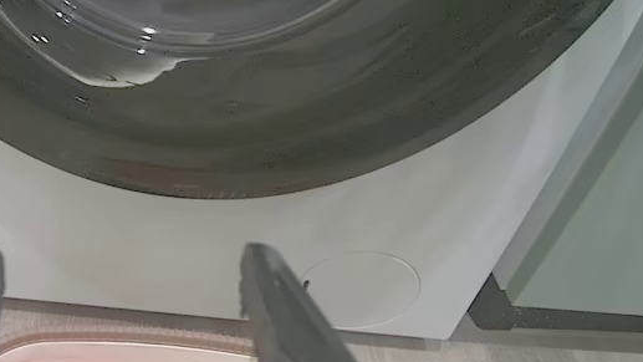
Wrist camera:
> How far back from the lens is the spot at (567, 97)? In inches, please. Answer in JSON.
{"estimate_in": 19}
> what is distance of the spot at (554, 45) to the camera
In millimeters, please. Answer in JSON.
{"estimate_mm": 405}
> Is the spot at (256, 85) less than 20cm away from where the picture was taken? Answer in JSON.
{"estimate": false}
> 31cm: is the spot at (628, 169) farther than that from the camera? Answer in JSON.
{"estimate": true}
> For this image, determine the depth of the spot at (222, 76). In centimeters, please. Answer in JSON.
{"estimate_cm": 41}
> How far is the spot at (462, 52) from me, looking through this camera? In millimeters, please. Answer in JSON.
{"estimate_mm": 408}
